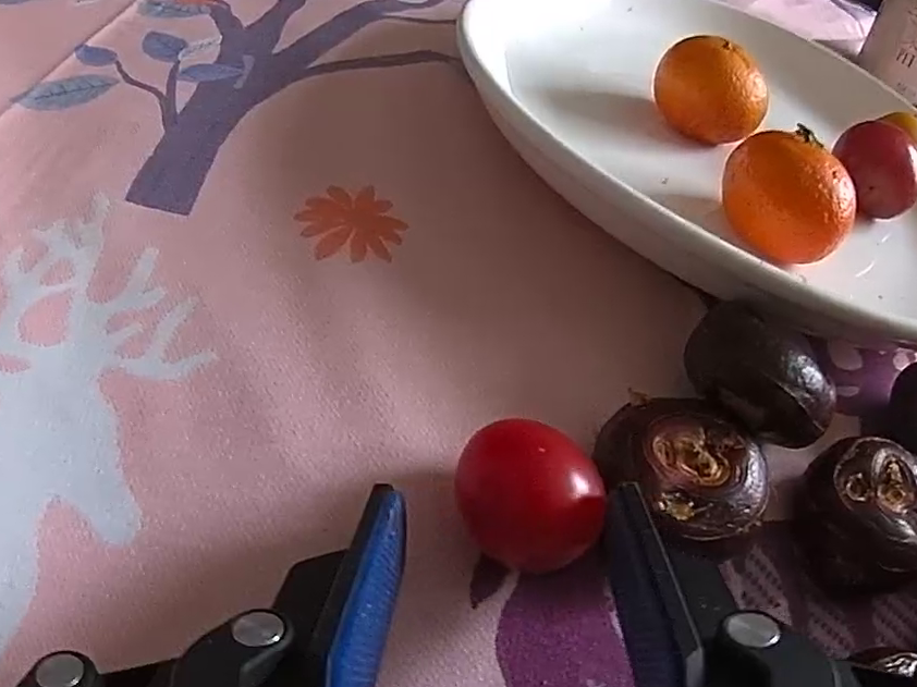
If the image were rotated 180 degrees, which side of the small red tomato at (532, 500) would the dark fruit at (756, 367) be on, right or left?
a: left
b: right
a: left
Viewed in portrait after an anticlockwise quarter-turn, does the orange-yellow fruit at (713, 97) lie toward the top or bottom?
a: bottom
b: top
b: top
Held up as a printed transparency and seen from its printed side, which side of the orange-yellow fruit at (713, 97) would the small red tomato at (532, 500) be on, left or right?
a: left
b: right
a: left
With a dark bar growing down from the image's top, would the orange-yellow fruit at (713, 97) stay uncovered longer than the small red tomato at (532, 500)?
a: no
b: yes
a: no
